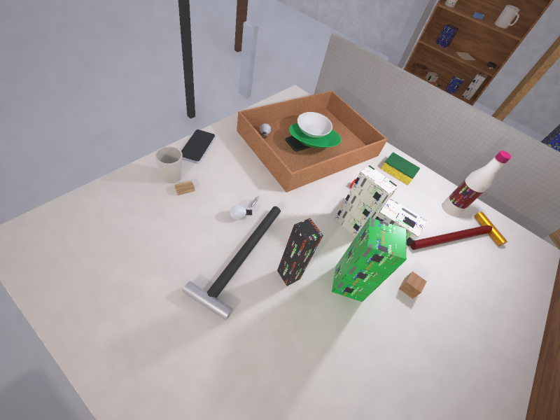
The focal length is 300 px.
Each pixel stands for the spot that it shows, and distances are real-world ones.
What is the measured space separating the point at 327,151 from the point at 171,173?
513 millimetres

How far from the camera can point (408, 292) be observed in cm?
73.1

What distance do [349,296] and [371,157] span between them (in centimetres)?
53.0

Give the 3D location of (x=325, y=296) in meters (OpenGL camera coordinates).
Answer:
(0.105, -0.201, -0.699)

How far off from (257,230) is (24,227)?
525 millimetres

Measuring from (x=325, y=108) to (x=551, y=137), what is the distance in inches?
54.40

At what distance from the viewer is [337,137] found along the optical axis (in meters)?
1.01

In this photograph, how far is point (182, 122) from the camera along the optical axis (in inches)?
84.95

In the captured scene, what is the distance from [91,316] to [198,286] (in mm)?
207

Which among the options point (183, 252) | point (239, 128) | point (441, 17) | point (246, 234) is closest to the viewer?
point (183, 252)

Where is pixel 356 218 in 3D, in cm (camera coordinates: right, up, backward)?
(19.9, -2.1, -78.0)

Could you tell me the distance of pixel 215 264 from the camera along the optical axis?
699mm

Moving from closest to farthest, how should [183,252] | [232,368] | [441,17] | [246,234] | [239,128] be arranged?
[232,368] < [183,252] < [246,234] < [239,128] < [441,17]

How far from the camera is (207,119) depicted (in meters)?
2.23

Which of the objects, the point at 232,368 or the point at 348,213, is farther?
the point at 348,213

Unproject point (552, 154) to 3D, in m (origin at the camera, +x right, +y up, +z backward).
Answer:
(0.890, 0.182, -0.980)

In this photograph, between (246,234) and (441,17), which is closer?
(246,234)

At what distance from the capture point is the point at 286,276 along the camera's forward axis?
2.229 ft

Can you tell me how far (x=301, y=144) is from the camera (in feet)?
3.30

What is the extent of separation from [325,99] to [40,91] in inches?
83.58

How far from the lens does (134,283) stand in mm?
640

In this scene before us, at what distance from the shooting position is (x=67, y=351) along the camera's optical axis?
54.6cm

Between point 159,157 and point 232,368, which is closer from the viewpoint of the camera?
point 232,368
